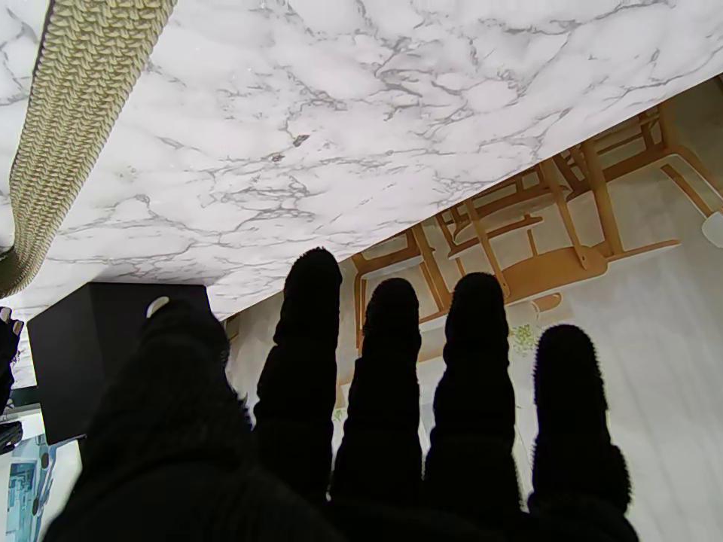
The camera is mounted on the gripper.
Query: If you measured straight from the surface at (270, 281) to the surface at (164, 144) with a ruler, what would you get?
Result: The straight-line distance between the surface at (270, 281) and the surface at (164, 144) is 38.0cm.
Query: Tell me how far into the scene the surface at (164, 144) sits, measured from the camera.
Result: In this image, the depth of the surface at (164, 144) is roughly 25.3cm.
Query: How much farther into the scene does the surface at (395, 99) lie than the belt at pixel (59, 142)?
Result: The depth of the surface at (395, 99) minus the depth of the belt at pixel (59, 142) comes out to 5.6cm.
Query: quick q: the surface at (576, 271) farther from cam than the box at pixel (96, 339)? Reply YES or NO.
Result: YES.
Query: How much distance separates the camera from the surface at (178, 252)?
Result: The surface at (178, 252) sits 41.6cm from the camera.
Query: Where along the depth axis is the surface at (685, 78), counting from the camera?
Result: The scene depth at the surface at (685, 78) is 35.5cm.
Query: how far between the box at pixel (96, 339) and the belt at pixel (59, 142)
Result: distance from the box at pixel (96, 339) to the belt at pixel (59, 142) is roughly 27.1cm
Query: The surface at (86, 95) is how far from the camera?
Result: The camera sees the surface at (86, 95) at a depth of 19.0cm.
